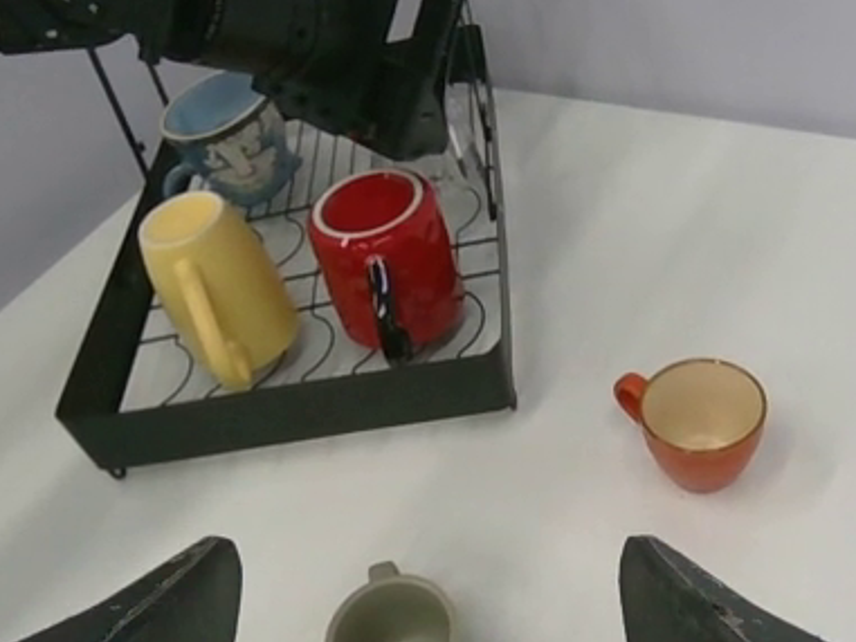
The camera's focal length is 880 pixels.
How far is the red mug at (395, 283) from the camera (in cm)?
55.1
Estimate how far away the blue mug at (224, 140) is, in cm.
67.3
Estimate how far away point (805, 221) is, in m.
0.60
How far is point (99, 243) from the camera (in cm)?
80.3
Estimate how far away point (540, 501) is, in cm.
50.8
